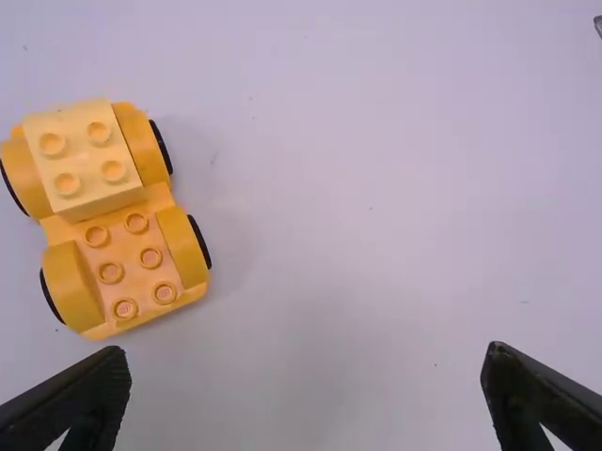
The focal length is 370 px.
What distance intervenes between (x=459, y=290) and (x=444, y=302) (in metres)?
0.013

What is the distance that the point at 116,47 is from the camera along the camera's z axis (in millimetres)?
188

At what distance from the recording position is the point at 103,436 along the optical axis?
0.274 feet

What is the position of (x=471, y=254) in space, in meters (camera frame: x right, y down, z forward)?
(0.103, 0.015, 0.223)

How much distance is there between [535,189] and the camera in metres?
0.250

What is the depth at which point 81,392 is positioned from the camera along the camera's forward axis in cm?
7.6

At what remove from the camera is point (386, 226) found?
210mm

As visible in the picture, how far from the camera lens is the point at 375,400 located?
0.612ft

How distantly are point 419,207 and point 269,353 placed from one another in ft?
0.395

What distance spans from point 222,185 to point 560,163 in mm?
239

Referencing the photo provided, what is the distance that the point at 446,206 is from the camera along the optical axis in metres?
0.225

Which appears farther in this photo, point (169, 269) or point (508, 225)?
point (508, 225)

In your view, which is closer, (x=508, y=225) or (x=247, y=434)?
(x=247, y=434)

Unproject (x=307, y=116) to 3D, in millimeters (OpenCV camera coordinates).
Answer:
(3, -65, 211)

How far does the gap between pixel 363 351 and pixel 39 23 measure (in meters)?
0.230

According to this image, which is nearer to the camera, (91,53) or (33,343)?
(33,343)

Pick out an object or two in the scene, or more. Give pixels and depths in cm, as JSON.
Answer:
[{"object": "car", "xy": [114, 226], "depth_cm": 15.0}, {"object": "paler yellow block", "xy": [83, 158], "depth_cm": 13.6}]

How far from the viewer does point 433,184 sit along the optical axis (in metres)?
0.226
